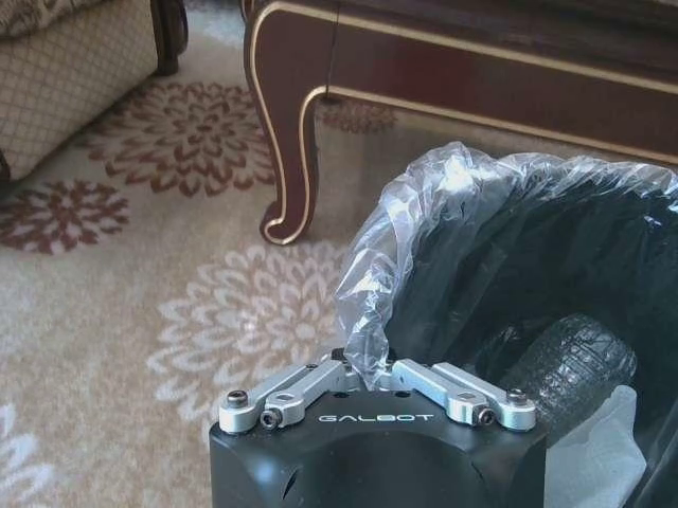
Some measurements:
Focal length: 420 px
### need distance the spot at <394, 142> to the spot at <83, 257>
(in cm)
82.8cm

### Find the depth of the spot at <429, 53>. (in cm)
53.9cm

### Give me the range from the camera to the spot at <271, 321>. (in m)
0.667m

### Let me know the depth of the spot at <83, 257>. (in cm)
69.8cm

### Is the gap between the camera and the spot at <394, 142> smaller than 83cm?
nope

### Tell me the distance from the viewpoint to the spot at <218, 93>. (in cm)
122.7cm

